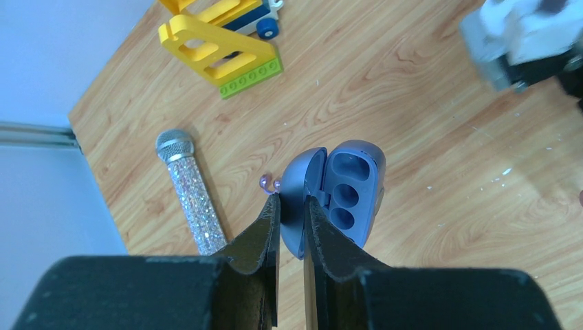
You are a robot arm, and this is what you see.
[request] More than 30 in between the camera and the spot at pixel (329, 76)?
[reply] No
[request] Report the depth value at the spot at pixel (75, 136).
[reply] I'd say 0.606 m.
